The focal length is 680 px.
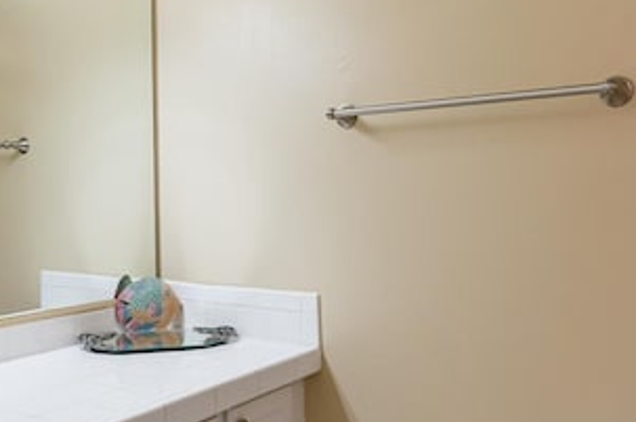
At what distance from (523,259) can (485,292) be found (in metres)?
0.12

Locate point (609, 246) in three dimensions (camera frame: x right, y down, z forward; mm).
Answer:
(596, 72, 1499)

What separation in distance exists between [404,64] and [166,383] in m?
0.95

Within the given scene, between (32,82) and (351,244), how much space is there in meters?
1.00

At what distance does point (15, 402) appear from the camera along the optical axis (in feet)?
4.44

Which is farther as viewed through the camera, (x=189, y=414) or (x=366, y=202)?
(x=366, y=202)

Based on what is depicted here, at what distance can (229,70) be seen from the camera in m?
1.98

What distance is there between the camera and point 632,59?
4.81 ft

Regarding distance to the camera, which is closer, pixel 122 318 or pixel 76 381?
pixel 76 381

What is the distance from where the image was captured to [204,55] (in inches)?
79.5

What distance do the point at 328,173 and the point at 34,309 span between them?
0.89m

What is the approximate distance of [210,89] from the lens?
2.01 meters

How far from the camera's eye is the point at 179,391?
144 centimetres

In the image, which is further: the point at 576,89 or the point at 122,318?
the point at 122,318

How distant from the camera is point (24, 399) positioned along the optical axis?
137 cm

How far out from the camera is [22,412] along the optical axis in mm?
1287

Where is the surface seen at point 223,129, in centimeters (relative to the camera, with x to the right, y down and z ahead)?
(-28, -24, 199)

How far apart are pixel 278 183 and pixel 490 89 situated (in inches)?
24.2

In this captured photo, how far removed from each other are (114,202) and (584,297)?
1301mm

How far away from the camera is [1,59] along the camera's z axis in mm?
1744

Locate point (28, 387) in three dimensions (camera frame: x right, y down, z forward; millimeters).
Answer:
(-647, 393, 1459)
